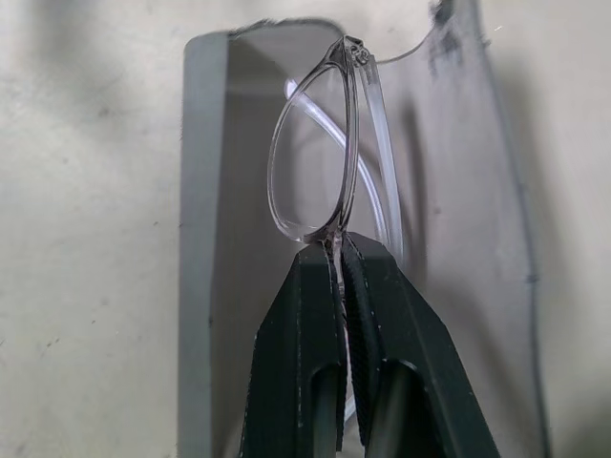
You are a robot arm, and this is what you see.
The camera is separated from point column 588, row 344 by 11.6 centimetres.
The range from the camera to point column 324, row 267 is 8.0 centimetres.
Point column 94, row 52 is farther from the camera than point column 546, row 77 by 2.7 centimetres.
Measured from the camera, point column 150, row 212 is 14.5 centimetres away.
